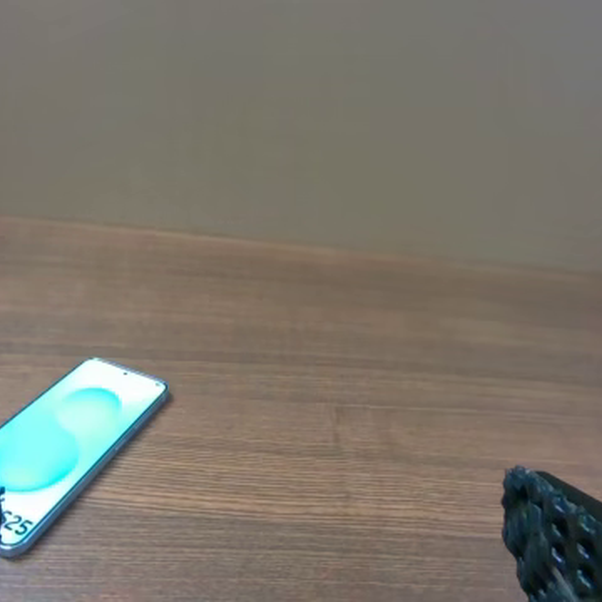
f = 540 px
Operator: Please estimate how far the phone seen at (x=56, y=443) lies ahead of the gripper tips along its pointing axis.
Robot: about 7.0in
Operator: Estimate how far the phone seen at (x=56, y=443) sits to the left or right of the gripper tips.
Robot: left 4.8in
